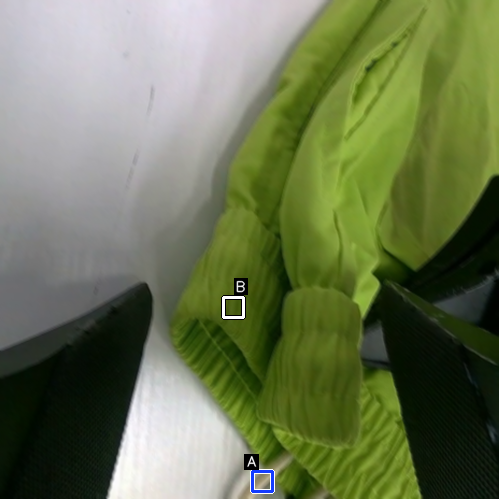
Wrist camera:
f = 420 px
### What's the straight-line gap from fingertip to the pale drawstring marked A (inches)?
3.6

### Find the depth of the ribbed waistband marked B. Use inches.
5.9

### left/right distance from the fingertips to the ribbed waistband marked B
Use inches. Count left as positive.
0.4

